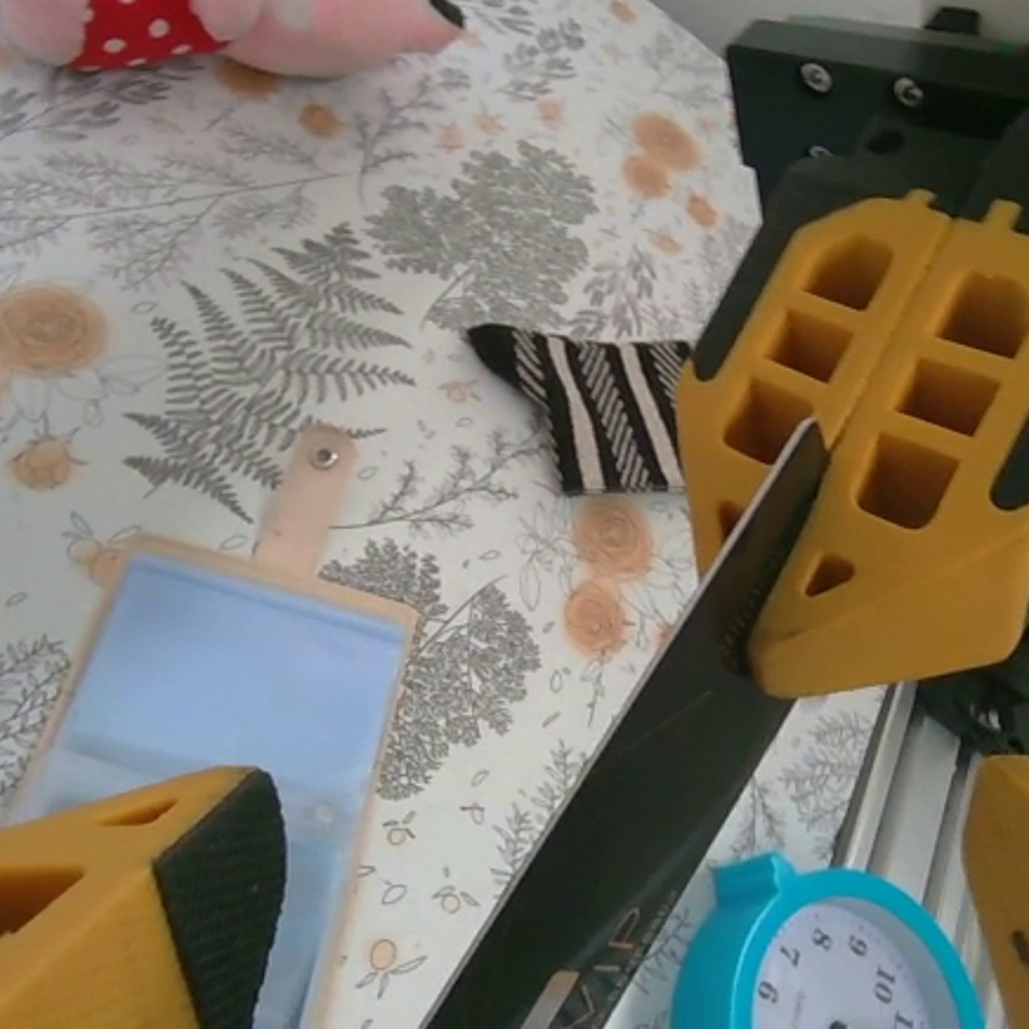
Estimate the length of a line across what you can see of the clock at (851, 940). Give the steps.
Real span ≈ 9.4 cm
Edge pixels: (692, 940), (949, 940)
Apparent span = 949 - 692 = 257 px
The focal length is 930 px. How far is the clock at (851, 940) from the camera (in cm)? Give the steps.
Depth = focal length * real span / apparent span = 930 * 9.4 / 257 = 34.0 cm
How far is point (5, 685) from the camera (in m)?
0.285
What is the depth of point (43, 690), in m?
0.289
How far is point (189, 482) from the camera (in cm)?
34.0
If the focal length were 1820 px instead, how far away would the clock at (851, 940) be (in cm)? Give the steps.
Depth = focal length * real span / apparent span = 1820 * 9.4 / 257 = 66.6 cm
